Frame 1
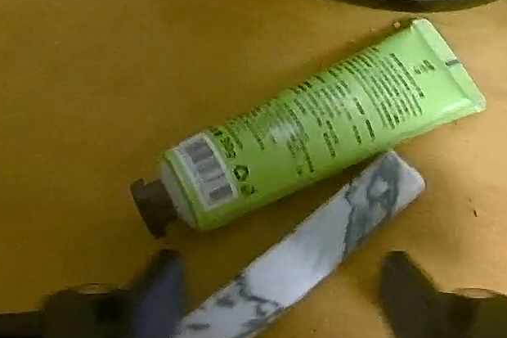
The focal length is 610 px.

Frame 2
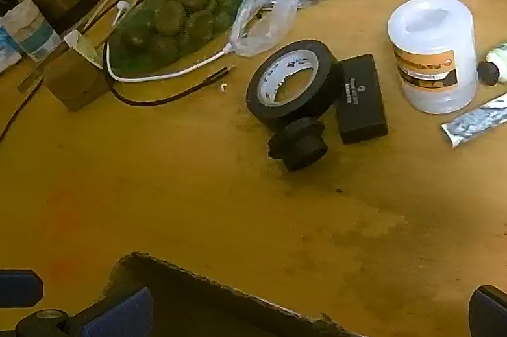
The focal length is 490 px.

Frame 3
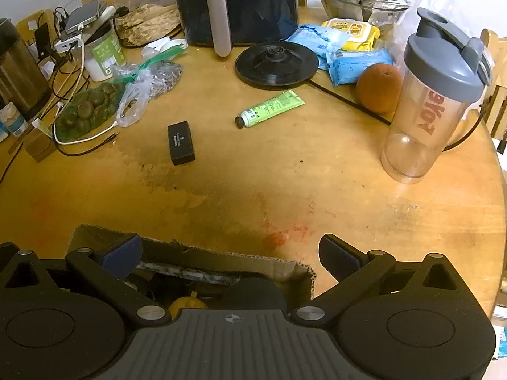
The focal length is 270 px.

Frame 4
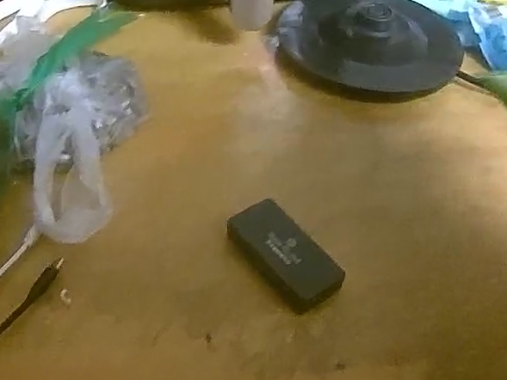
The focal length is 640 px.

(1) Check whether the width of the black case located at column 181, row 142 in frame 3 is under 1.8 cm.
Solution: No
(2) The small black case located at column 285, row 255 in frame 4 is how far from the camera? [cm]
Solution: Somewhere near 35.6 cm.
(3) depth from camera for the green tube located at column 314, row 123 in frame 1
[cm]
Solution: Around 17.5 cm.
